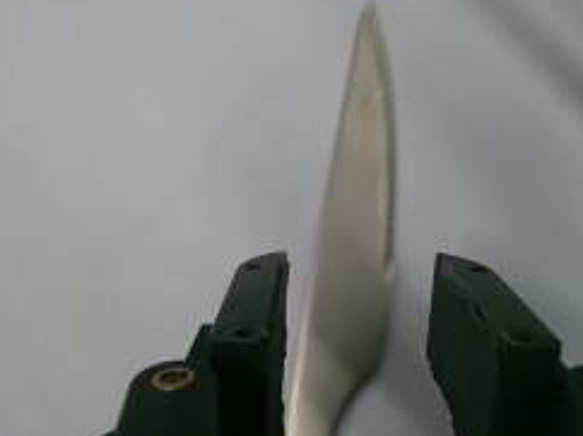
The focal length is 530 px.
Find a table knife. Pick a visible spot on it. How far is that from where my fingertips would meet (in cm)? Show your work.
Where the fingertips would meet: pixel (348, 285), depth ≈ 11.2 cm
Table knife: pixel (345, 292), depth ≈ 13.4 cm
Forward = object depth - fingertip depth = 13.4 - 11.2 = 2.2 cm
Right of the fingertips ≈ 0.1 cm
Down from the fingertips ≈ 0.3 cm
Distance = sqrt(forward^2 + right^2 + down^2) = sqrt(2.2^2 + 0.1^2 + 0.3^2) = 2.2 cm
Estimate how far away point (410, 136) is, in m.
0.137
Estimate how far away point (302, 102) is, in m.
0.142
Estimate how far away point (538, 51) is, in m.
0.135
